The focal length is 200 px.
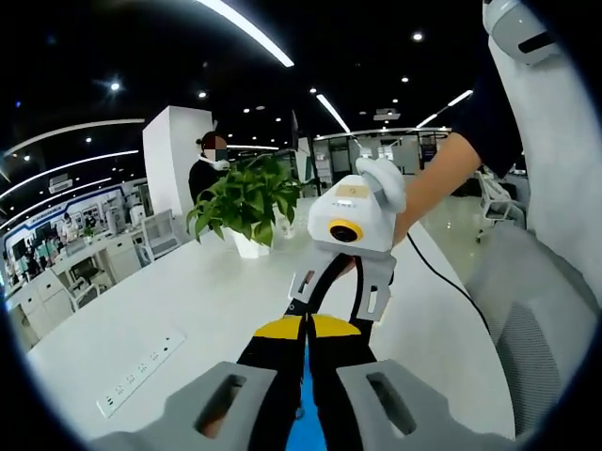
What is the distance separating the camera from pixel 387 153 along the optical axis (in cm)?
530.3

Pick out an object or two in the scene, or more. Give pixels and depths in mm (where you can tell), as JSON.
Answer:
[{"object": "power strip", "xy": [142, 371]}, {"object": "potted plant", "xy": [246, 199], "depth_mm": 536}]

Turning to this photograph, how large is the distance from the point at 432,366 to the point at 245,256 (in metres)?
0.642

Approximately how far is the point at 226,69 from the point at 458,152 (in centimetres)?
334.8

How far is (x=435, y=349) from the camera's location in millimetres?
210

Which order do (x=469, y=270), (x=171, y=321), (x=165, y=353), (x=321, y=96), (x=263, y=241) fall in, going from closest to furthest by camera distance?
1. (x=165, y=353)
2. (x=171, y=321)
3. (x=263, y=241)
4. (x=469, y=270)
5. (x=321, y=96)

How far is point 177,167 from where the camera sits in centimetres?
250.6

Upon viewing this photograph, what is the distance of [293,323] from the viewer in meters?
0.100

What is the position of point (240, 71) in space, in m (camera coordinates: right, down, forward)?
(-1.025, -2.460, 2.334)

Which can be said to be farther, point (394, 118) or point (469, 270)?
point (394, 118)

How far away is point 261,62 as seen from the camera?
2.220m

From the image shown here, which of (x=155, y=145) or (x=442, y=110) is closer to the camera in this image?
(x=155, y=145)

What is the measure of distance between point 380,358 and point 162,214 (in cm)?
257.1

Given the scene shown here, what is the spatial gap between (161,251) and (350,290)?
237.8 cm

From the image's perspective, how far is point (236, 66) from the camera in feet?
7.079

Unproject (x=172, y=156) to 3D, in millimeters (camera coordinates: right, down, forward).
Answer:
(-2012, -1063, 2405)

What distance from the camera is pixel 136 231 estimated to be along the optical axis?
186.5cm

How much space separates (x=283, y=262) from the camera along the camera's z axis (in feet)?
2.016
